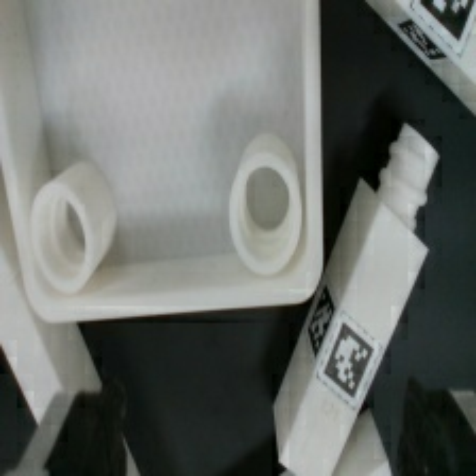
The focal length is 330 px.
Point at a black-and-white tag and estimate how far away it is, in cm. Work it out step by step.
Location: (347, 360)
Opposite edges: (323, 350), (374, 370)
Size in the image = √((374 − 323)² + (370 − 350)²) = 55 px
Real size ≈ 2.9 cm
Depth = focal length × real size / size in the image = 330 × 2.9 / 55 = 17.4 cm
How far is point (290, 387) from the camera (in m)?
0.208
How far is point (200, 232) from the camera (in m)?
0.197
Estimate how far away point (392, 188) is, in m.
0.182
